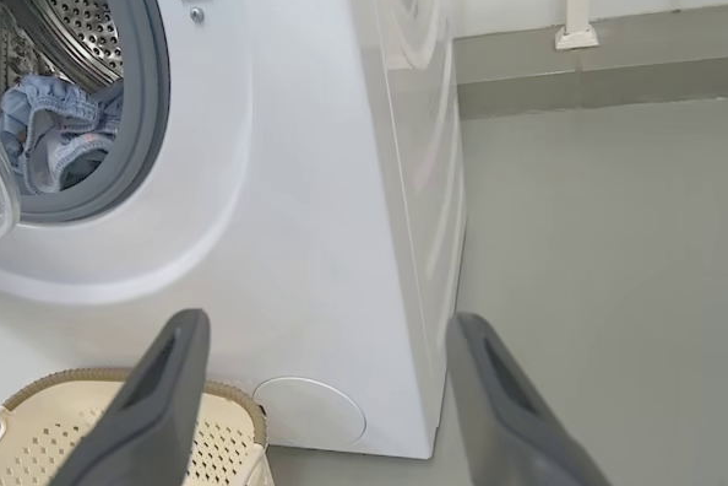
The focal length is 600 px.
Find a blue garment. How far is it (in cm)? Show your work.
Location: (56, 124)
Opposite edges: (54, 192), (60, 79)
Span in pixels = √((60 - 54)² + (192 - 79)²) = 113 px
Physical span ≈ 9.1 cm
Distance = focal length × physical span / span in pixels = 600 × 9.1 / 113 = 48.3 cm
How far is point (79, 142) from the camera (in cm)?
48.2
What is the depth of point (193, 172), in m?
0.430
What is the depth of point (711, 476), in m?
0.471
